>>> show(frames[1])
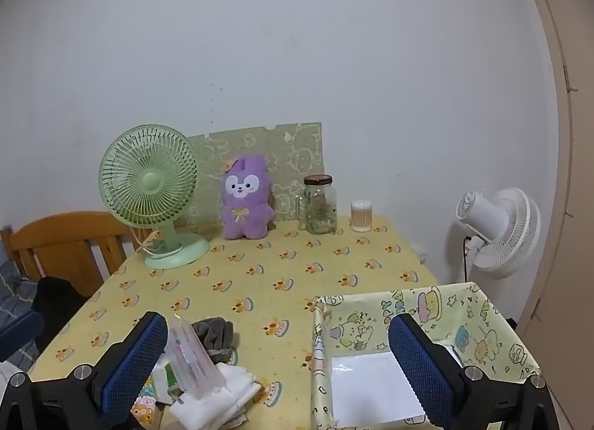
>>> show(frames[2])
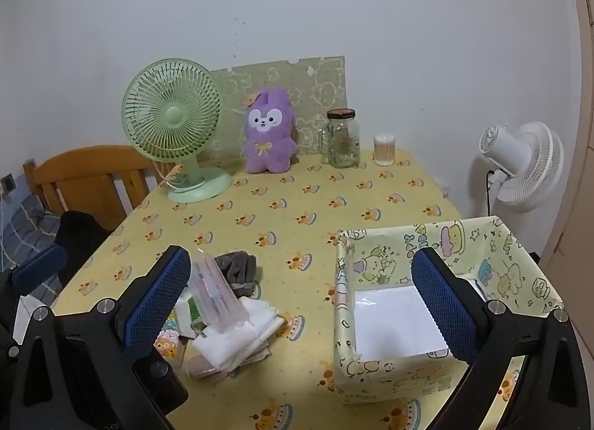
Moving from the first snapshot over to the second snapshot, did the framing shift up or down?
down
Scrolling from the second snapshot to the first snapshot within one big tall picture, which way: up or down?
up
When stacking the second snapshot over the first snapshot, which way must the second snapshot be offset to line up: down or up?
down
